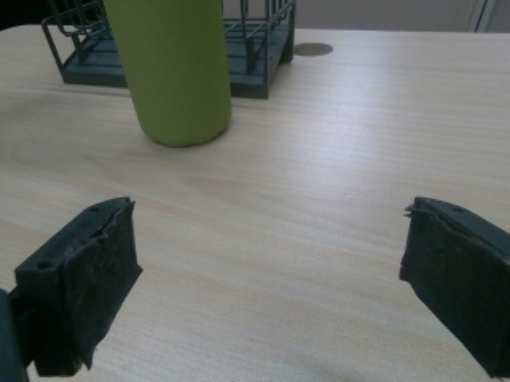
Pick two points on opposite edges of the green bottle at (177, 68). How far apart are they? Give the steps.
Actual size ≈ 6.6 cm
Endpoints: (127, 75), (226, 63)
Apparent size = √((226 − 127)² + (75 − 63)²) = 100 px
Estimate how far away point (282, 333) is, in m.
0.135
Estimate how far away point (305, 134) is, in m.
0.252
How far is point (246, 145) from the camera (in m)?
0.245
